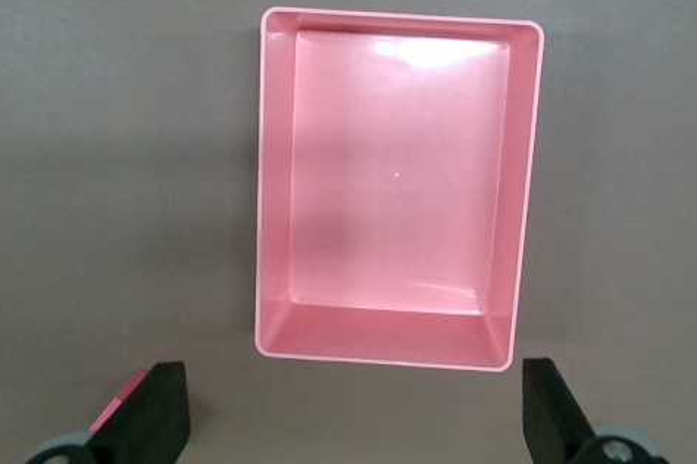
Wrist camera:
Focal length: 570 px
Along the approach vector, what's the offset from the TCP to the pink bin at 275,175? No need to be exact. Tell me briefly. 41 centimeters ahead.
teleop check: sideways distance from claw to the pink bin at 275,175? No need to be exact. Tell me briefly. My estimate is 10 centimeters left.
